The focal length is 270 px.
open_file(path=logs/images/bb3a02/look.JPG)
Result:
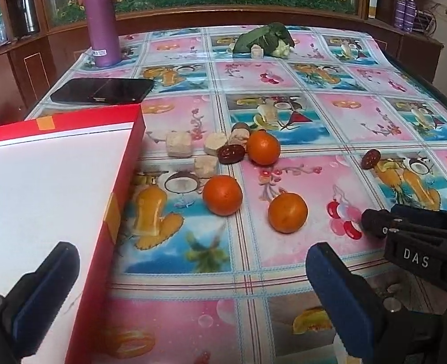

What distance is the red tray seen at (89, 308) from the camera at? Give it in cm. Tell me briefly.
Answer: 12.9 cm.
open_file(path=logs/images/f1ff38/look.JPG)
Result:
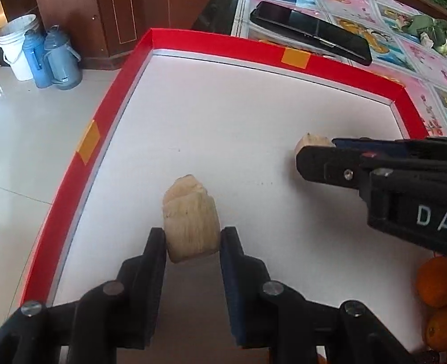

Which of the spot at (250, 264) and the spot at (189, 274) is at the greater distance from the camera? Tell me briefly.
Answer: The spot at (189, 274), I'd say.
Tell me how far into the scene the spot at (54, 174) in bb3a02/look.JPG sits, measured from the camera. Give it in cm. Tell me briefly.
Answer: That's 24.7 cm.
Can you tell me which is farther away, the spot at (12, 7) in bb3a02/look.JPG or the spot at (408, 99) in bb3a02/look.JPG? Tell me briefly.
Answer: Probably the spot at (12, 7) in bb3a02/look.JPG.
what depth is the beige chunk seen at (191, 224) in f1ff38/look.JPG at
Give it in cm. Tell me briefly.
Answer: Estimated at 11.0 cm.
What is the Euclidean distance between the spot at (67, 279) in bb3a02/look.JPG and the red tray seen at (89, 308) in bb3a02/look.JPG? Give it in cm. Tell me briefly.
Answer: approx 5.2 cm
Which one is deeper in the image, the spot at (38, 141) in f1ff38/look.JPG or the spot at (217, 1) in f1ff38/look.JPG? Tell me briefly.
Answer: The spot at (38, 141) in f1ff38/look.JPG is deeper.
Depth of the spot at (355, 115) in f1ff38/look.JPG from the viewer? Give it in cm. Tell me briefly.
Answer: The depth is 22.4 cm.
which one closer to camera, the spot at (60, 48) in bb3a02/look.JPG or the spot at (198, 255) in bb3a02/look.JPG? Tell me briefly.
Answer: It looks like the spot at (198, 255) in bb3a02/look.JPG is nearer.
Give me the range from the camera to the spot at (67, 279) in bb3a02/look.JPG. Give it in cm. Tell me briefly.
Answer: I'd say 9.1 cm.
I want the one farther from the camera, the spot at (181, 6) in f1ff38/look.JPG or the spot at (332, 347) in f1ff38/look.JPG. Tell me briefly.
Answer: Looks like the spot at (181, 6) in f1ff38/look.JPG.
